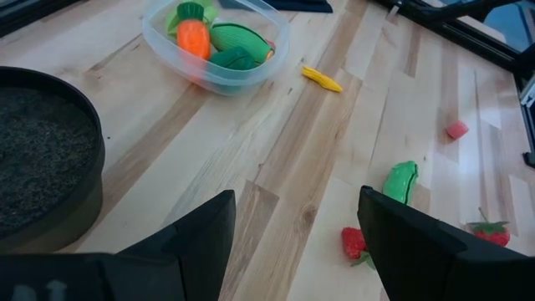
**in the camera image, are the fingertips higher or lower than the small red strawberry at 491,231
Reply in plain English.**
In the camera image, the fingertips appear higher than the small red strawberry at 491,231.

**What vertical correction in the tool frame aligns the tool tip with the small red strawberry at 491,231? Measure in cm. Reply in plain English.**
Moving 13.9 cm down aligns it.

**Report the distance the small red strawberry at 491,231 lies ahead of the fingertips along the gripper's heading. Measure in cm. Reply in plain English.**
The small red strawberry at 491,231: 17.1 cm.

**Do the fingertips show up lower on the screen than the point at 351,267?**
No.

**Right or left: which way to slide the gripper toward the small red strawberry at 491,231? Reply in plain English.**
The small red strawberry at 491,231? right.

